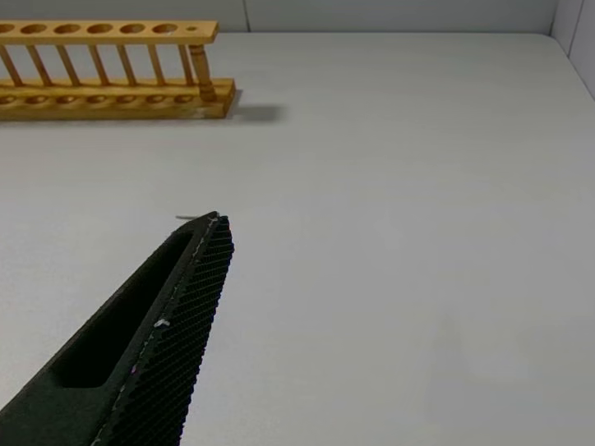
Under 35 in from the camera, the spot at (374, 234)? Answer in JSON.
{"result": true}
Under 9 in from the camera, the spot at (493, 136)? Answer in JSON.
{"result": false}
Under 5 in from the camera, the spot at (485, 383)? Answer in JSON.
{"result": false}
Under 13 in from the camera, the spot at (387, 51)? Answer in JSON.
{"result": false}
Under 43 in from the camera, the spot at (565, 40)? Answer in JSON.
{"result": true}
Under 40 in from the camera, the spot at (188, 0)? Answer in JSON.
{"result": true}
